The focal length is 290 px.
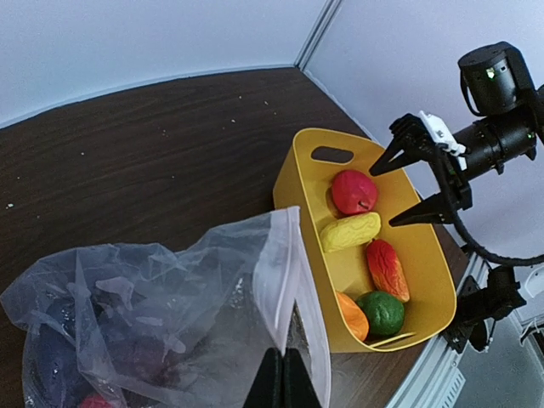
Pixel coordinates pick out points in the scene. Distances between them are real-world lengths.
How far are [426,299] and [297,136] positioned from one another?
30.1cm

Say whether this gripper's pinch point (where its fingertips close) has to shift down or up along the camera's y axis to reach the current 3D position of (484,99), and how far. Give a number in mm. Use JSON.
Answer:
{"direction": "up", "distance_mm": 167}

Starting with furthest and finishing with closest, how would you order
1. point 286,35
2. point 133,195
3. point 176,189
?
1. point 286,35
2. point 176,189
3. point 133,195

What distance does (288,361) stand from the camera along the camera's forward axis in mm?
81

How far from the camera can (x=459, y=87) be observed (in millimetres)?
516

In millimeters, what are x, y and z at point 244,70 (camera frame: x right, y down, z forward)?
(-85, -346, 637)

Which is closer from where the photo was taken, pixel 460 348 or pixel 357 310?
pixel 357 310

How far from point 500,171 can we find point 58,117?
25.77 inches

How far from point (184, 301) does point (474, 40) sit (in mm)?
723

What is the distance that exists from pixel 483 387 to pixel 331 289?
46.9cm

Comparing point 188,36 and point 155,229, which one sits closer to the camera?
point 155,229

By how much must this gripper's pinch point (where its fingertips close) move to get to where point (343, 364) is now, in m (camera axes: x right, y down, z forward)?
(0.088, 0.155, 0.257)

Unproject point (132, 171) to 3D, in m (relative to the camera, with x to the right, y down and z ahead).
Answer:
(-0.218, -0.061, 0.384)

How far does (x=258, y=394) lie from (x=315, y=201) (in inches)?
16.98

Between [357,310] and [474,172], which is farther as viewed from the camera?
[357,310]

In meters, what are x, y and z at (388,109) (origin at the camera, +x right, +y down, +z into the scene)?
(0.283, -0.267, 0.668)

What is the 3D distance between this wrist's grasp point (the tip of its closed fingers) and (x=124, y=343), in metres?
0.242

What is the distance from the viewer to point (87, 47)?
35.9 centimetres

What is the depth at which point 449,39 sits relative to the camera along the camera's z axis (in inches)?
19.08

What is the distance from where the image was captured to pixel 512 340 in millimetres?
509

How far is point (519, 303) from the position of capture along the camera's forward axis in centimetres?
35.0

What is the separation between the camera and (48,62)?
1.067ft

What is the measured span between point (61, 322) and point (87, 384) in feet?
0.244

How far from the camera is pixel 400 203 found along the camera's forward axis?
1.459ft

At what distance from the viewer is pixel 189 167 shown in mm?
428

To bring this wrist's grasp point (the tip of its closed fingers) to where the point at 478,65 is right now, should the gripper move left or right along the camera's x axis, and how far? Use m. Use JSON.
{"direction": "right", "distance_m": 0.190}

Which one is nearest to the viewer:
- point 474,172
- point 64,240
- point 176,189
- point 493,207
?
point 474,172
